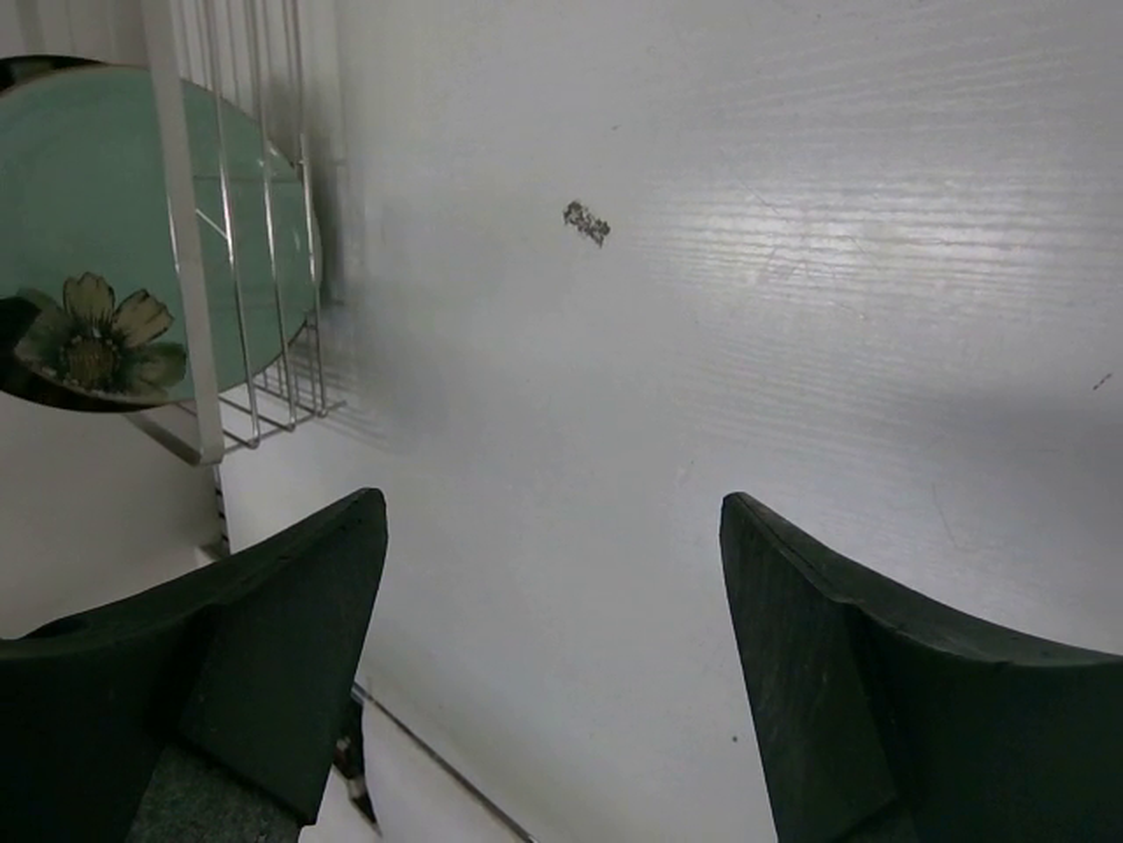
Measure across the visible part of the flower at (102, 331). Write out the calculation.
Real size ~ 6.2 cm
Opposite edges: (84, 390), (114, 295)
Apparent size = sqrt((114 - 84)**2 + (390 - 295)**2) = 100 px
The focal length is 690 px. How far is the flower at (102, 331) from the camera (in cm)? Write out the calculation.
Depth = focal length * real size / apparent size = 690 * 6.2 / 100 = 42.8 cm
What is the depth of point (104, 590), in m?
0.78
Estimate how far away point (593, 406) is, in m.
0.33
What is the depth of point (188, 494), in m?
0.82
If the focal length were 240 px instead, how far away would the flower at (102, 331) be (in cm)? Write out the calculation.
Depth = focal length * real size / apparent size = 240 * 6.2 / 100 = 14.9 cm
